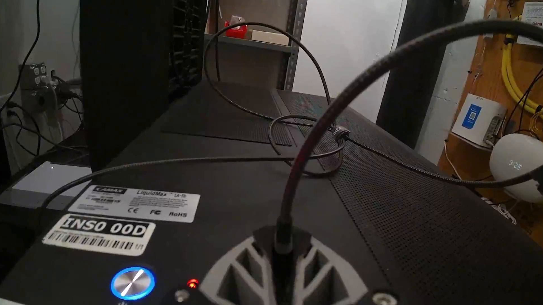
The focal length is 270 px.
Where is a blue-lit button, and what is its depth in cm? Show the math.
Location: (133, 282)
Endpoints: (110, 283), (155, 283)
Apparent size = 155 − 110 = 45 px
Physical size ≈ 1.8 cm
Distance = focal length × physical size / apparent size = 270 × 1.8 / 45 = 10.8 cm
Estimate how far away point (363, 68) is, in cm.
167.5
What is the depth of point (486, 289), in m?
0.13
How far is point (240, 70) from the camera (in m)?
1.61
